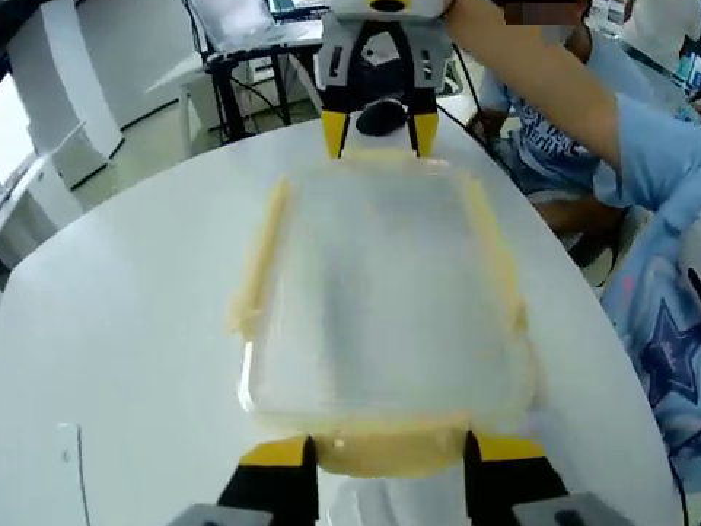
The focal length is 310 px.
Measured from the camera, the point at (x=276, y=137) is 47 cm away.
Measured from the camera, the point at (x=124, y=281) is 32 cm away.
Measured from the camera, the point at (x=175, y=296) is 29 cm away.
Measured from the camera, the point at (x=420, y=123) is 22 cm away.
